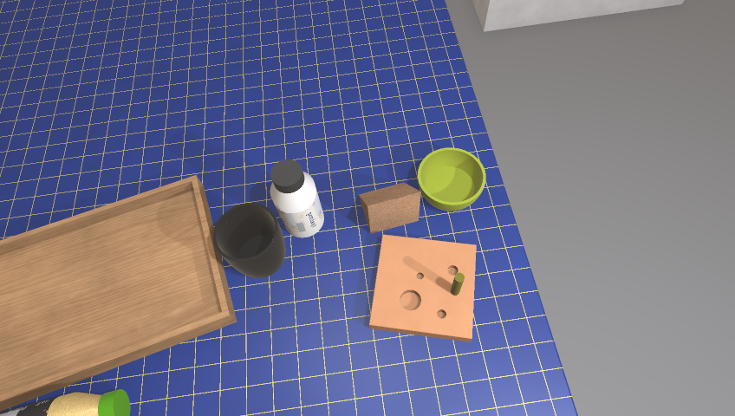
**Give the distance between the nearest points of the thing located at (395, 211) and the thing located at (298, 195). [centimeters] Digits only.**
4.4

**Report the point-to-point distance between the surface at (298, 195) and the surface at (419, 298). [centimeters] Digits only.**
15.6

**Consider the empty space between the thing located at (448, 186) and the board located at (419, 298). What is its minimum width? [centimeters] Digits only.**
3.7

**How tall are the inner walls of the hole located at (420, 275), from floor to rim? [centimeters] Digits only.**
0.5

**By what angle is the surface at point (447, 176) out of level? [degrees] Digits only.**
0

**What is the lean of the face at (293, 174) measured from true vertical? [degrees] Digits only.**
90

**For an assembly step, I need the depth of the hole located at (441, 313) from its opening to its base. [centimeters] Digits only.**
0.7

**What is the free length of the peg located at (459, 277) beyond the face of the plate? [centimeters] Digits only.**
3.9

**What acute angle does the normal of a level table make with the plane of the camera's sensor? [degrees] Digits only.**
61

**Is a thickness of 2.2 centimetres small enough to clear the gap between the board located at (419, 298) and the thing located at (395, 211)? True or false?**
False.

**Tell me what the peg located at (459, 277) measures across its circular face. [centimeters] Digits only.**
0.9

